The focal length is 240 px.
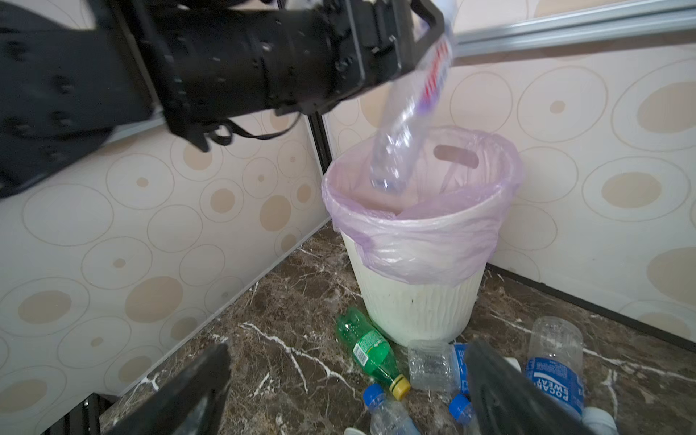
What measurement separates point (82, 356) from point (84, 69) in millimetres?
641

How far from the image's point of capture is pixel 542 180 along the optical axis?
432 mm

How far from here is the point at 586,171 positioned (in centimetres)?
38.5

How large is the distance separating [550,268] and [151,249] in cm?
83.4

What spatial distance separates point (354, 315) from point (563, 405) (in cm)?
30.9

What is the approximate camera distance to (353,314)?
46.8cm

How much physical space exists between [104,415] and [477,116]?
0.885 meters

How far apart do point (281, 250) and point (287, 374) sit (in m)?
0.368

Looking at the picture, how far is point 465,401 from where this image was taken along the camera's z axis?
345 mm

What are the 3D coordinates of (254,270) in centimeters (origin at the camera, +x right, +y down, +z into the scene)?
(-27.3, 15.0, 71.2)

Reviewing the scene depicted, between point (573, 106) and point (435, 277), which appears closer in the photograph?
point (435, 277)

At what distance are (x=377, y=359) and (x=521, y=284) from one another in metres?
0.341

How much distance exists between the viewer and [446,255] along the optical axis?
0.275m

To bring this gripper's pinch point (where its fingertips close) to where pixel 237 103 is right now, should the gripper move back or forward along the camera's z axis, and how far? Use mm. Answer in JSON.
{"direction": "forward", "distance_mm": 55}

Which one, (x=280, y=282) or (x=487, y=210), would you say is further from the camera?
(x=280, y=282)

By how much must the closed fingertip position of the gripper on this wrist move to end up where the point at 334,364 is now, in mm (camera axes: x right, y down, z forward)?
(-25, 211, 363)

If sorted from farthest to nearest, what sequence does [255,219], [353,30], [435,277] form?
[255,219] → [435,277] → [353,30]

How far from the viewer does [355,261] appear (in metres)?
0.384

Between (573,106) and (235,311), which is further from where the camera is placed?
(235,311)

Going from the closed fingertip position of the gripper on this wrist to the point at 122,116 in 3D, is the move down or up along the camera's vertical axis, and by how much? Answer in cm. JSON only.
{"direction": "up", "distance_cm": 9.3}

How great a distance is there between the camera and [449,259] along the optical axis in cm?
27.9

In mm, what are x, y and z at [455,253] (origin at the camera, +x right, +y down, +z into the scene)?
(123, 40, 278)

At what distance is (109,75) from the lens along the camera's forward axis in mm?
105

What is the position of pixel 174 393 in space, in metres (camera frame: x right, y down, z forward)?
(-0.049, 0.047, 0.068)

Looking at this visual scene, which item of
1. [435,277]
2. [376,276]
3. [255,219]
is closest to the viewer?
[435,277]

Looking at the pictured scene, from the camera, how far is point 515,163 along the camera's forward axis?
0.306 m

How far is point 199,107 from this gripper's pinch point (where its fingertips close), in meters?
0.143
